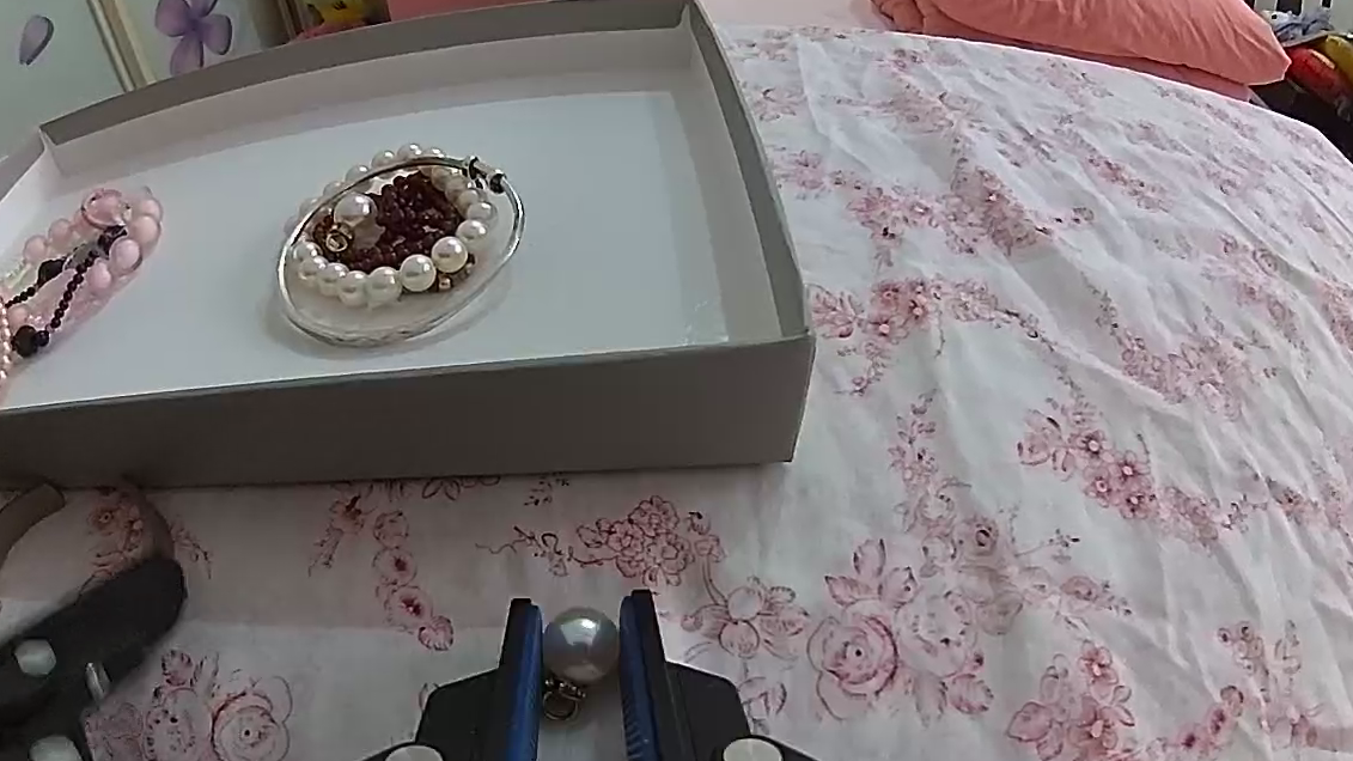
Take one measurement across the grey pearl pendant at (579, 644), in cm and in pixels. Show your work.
Actual size ≈ 1.3 cm
Endpoints: (576, 685), (583, 606)
Size in the image = sqrt((583 - 576)^2 + (685 - 606)^2) = 79 px
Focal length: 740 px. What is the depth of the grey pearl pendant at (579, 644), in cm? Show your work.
Depth = focal length * actual size / size in the image = 740 * 1.3 / 79 = 12.2 cm
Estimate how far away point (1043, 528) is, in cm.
13.1
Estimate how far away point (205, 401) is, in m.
0.131
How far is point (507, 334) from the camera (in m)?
0.181
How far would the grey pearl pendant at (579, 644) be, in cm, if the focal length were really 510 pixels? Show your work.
Depth = focal length * actual size / size in the image = 510 * 1.3 / 79 = 8.4 cm
